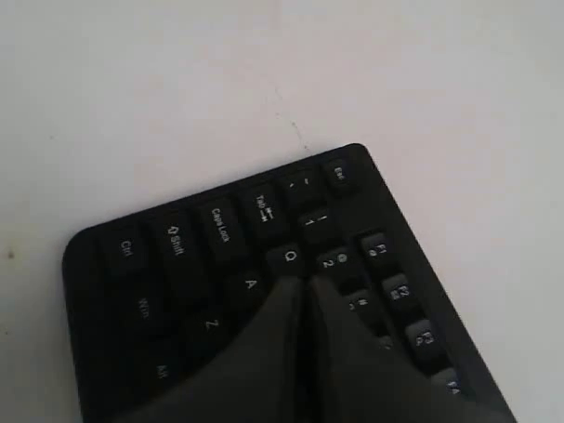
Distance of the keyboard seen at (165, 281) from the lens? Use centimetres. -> 17.8
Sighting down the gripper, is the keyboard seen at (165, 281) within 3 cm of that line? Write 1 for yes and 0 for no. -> 0
